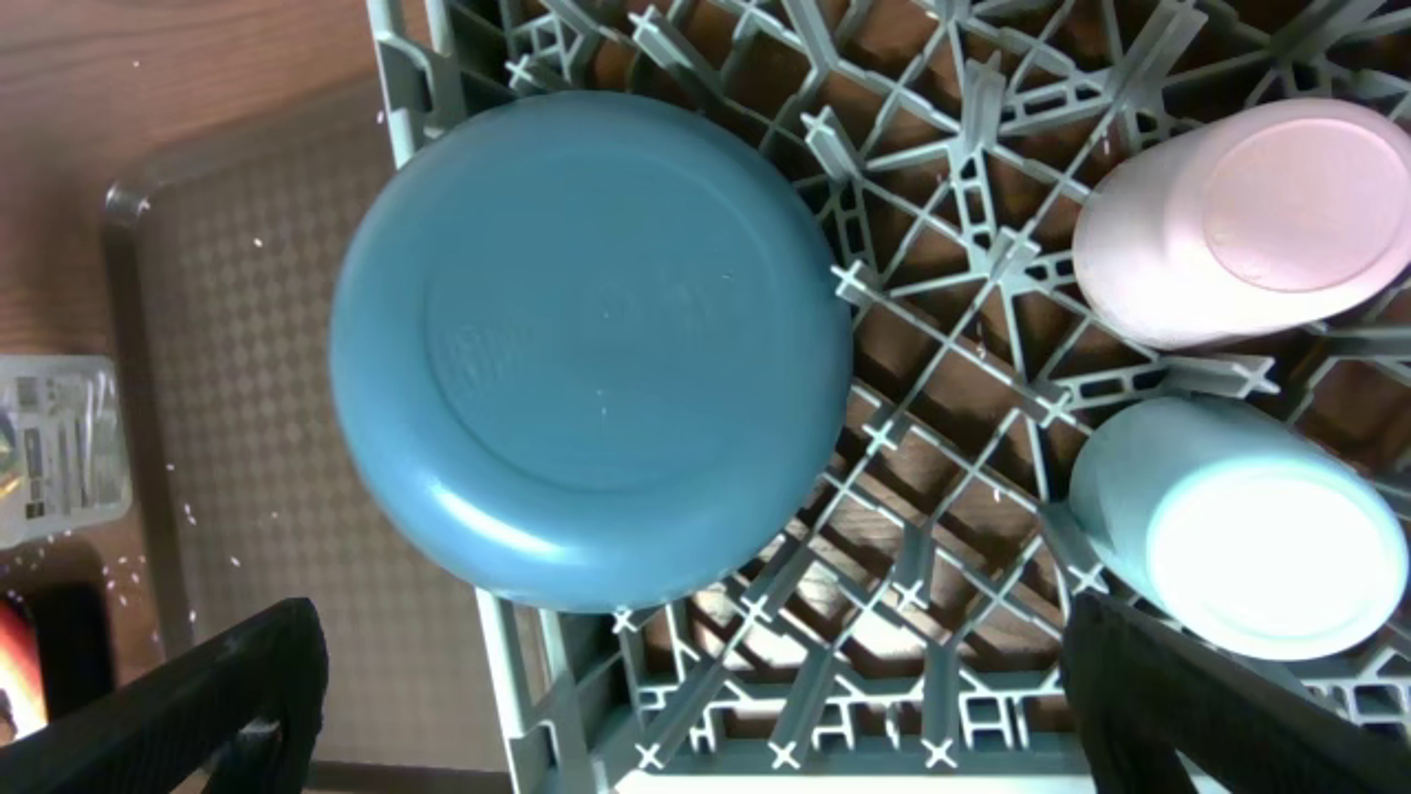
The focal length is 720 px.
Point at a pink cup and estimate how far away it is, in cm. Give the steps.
Pixel: (1242, 234)
Edges: (1218, 123), (1277, 328)
Apparent size = √((1277 - 1218)² + (328 - 123)²) = 213 px
Actual size ≈ 5.7 cm
Depth = focal length × actual size / apparent size = 720 × 5.7 / 213 = 19.3 cm
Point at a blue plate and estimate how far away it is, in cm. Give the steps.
Pixel: (589, 349)
Edges: (331, 351), (849, 351)
Apparent size = 849 - 331 = 518 px
Actual size ≈ 18.0 cm
Depth = focal length × actual size / apparent size = 720 × 18.0 / 518 = 25.0 cm
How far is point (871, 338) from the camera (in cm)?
32.0
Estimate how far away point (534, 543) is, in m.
0.232
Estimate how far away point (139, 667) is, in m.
0.499
